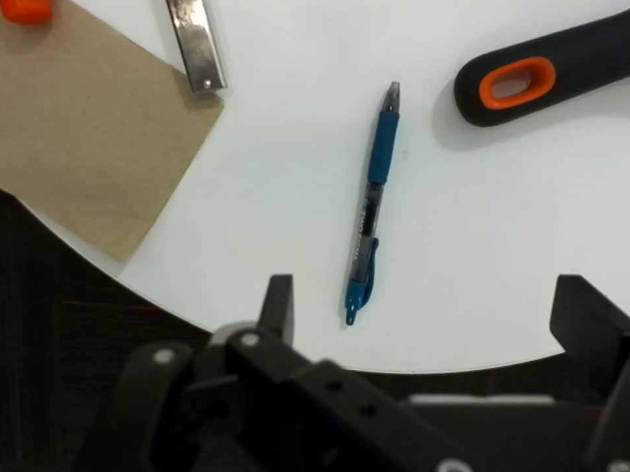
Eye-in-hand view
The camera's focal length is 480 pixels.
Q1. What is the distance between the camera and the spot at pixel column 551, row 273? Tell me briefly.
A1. It's about 29.3 centimeters away.

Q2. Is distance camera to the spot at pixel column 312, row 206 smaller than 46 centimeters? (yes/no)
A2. Yes.

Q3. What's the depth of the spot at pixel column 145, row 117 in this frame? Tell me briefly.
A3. I'd estimate 26.0 centimeters.

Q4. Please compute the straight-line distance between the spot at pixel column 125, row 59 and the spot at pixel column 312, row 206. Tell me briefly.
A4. ~12.4 centimeters

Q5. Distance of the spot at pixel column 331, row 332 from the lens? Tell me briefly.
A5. Close to 29.7 centimeters.

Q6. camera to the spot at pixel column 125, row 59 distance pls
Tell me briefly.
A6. The spot at pixel column 125, row 59 sits about 25.2 centimeters away.

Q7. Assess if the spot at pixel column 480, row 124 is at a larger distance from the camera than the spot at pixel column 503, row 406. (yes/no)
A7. Yes.

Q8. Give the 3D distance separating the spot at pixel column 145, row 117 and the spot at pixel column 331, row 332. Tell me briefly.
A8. Close to 16.3 centimeters.

